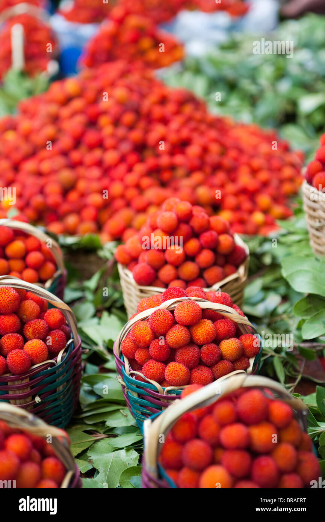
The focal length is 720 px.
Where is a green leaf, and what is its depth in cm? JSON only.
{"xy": [111, 462], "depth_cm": 62.9}
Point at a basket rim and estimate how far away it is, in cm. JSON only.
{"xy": [215, 286], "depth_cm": 70.7}
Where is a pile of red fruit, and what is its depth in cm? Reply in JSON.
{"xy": [239, 445], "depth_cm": 48.0}
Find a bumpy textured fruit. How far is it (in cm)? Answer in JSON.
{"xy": [252, 407], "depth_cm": 48.7}
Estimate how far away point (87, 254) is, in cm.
95.9
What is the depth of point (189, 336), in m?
0.590
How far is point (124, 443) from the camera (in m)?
0.649
